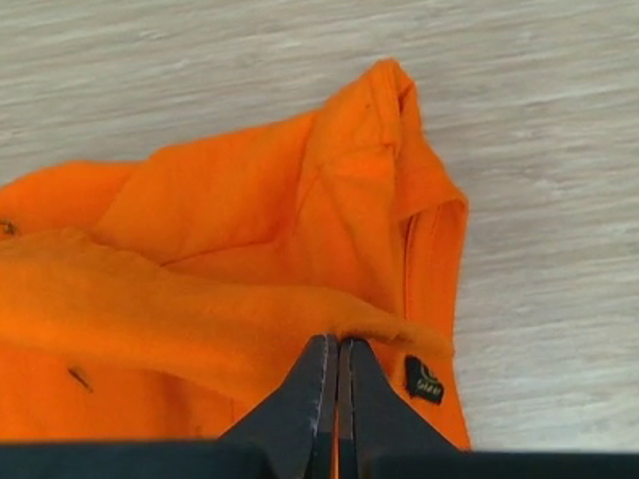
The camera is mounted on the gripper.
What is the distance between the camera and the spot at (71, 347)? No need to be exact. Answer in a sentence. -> The spot at (71, 347) sits 24 centimetres from the camera.
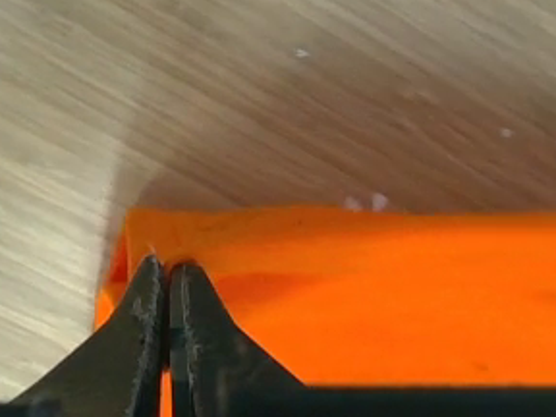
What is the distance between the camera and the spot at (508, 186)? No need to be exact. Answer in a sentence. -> The spot at (508, 186) sits 29 centimetres from the camera.
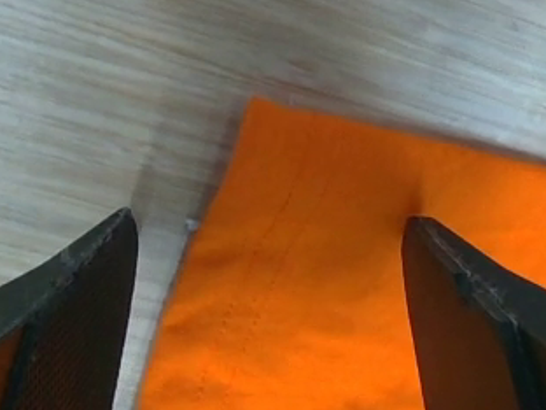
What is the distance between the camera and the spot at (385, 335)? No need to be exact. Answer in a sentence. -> The spot at (385, 335) sits 17 centimetres from the camera.
